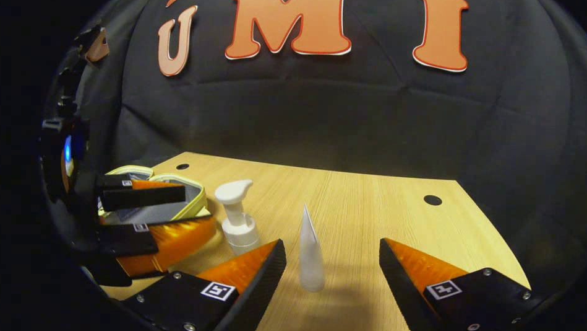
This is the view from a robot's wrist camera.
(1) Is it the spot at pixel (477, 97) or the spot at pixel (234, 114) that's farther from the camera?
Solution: the spot at pixel (234, 114)
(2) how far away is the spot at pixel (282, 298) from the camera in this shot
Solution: around 22 centimeters
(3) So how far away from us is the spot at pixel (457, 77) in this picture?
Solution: around 30 centimeters
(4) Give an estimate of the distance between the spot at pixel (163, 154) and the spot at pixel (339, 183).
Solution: around 77 centimeters
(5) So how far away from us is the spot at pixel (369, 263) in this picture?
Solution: around 27 centimeters
